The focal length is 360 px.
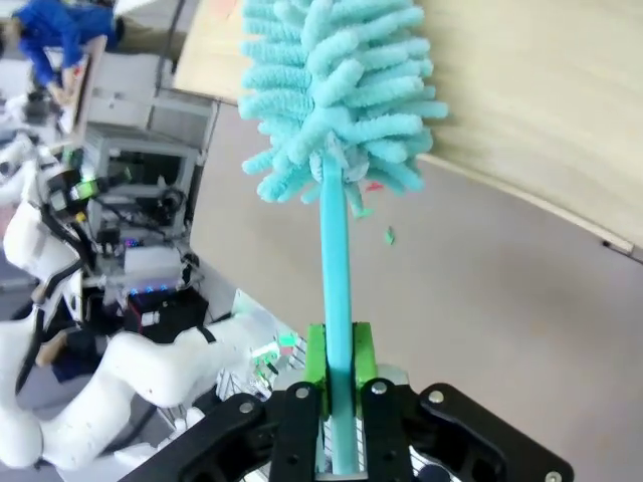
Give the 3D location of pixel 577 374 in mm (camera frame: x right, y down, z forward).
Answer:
(348, 172, 385)

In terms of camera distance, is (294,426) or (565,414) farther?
(565,414)

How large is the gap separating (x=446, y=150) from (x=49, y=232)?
2.478 ft

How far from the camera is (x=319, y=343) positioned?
132 millimetres

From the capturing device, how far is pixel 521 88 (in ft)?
0.454

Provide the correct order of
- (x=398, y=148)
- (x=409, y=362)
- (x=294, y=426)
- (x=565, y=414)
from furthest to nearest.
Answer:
(x=409, y=362) > (x=565, y=414) > (x=398, y=148) > (x=294, y=426)

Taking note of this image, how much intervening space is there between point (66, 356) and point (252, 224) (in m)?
2.285

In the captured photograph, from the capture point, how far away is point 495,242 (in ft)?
1.488

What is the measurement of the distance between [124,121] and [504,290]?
3199 mm

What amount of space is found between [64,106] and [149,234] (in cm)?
97.5

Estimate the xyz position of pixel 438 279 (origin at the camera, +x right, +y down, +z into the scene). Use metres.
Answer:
(0.171, 0.046, 0.508)

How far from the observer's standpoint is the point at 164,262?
7.344 feet

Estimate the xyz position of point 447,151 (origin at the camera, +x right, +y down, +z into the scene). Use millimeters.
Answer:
(62, -48, 166)

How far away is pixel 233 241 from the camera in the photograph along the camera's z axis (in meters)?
0.773

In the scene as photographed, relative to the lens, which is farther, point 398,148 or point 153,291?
point 153,291

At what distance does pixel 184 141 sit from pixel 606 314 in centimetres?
265.7

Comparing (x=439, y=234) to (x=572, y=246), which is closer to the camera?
(x=572, y=246)

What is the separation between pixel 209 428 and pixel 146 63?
3438mm

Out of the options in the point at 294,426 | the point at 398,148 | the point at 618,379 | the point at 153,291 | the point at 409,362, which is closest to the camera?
the point at 294,426

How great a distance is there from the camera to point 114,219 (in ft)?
6.286

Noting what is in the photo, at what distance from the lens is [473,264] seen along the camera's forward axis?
1.555 feet

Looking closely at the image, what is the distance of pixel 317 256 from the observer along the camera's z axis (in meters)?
0.638

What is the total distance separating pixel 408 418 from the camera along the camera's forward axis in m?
0.098
